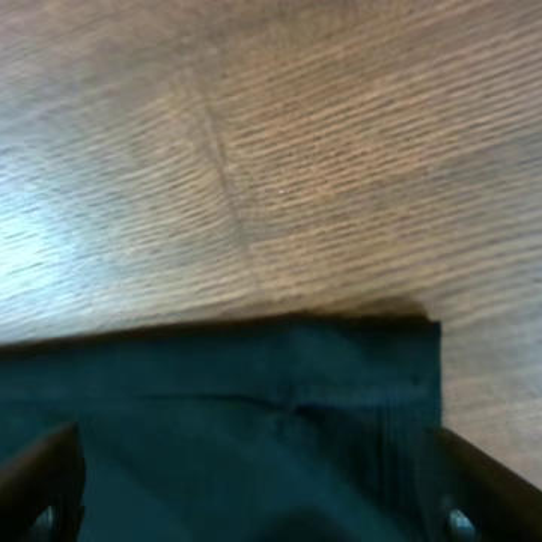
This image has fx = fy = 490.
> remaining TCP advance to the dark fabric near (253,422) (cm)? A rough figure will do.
Looks like 6 centimeters.
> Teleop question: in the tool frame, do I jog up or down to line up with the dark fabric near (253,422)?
It's down in the gripper's frame.
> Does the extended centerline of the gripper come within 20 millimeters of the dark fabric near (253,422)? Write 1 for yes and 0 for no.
0
